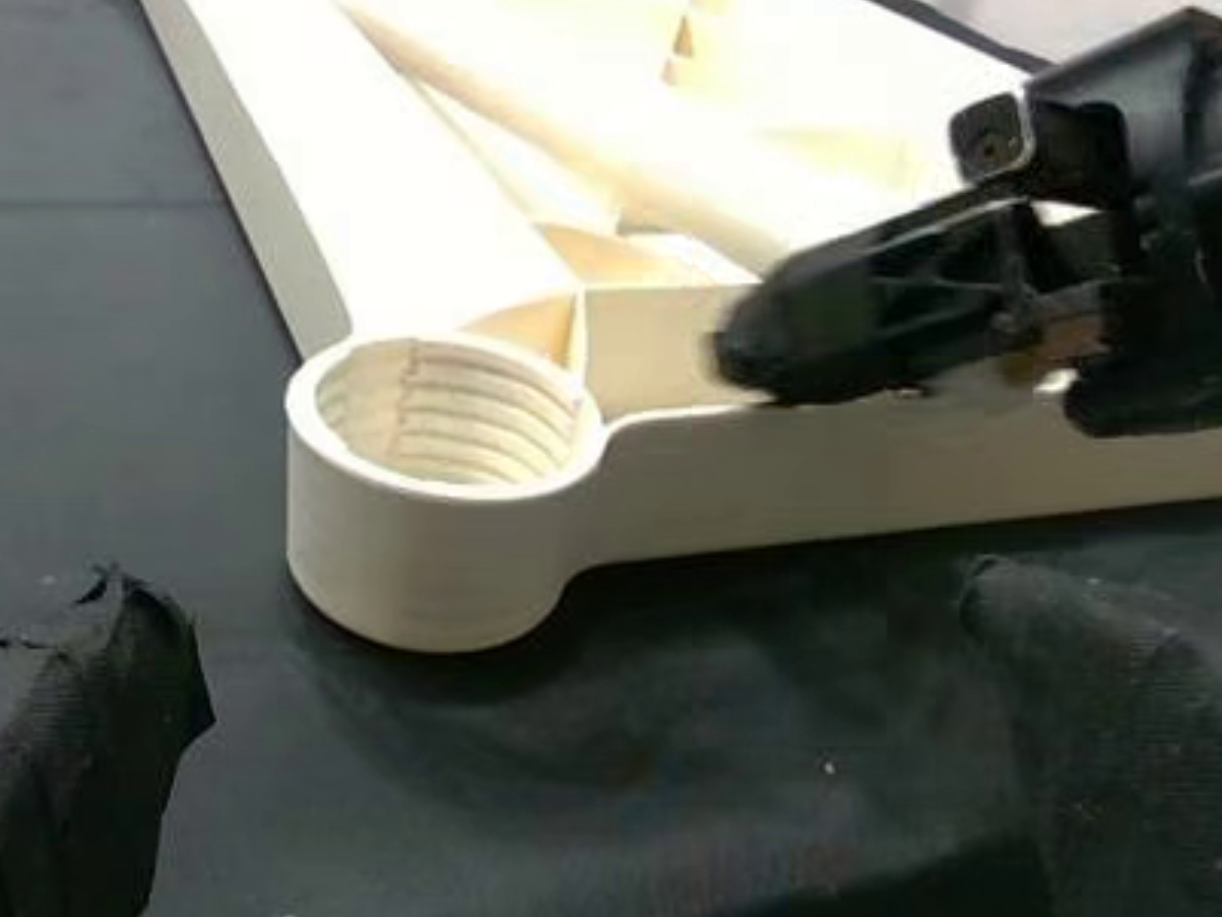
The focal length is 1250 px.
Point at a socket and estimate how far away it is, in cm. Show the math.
Location: (440, 424)
Edges: (311, 399), (596, 430)
Size in pixels = √((596 − 311)² + (430 − 399)²) = 287 px
True size ≈ 5.1 cm
Distance = focal length × true size ÷ size in pixels = 1250 × 5.1 ÷ 287 = 22.2 cm
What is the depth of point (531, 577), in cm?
21.4
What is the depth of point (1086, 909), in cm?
8.7
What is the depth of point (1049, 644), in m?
0.095
